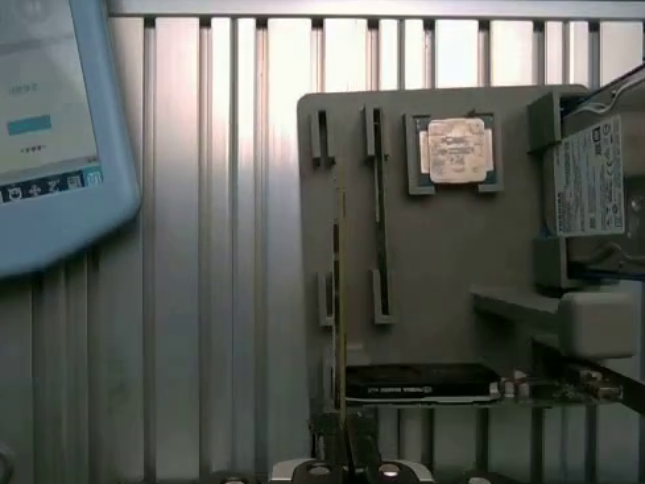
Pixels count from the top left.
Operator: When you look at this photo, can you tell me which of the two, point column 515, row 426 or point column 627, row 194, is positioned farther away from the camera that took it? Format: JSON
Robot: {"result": "point column 515, row 426"}
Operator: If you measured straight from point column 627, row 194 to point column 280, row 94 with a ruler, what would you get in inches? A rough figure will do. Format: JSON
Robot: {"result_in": 9}
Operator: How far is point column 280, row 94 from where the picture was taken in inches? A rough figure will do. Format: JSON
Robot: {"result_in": 15}
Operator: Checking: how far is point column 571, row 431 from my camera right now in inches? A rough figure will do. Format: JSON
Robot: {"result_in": 15}
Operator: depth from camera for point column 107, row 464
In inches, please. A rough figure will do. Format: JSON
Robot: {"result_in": 14}
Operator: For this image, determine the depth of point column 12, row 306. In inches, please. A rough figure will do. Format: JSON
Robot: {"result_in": 14}
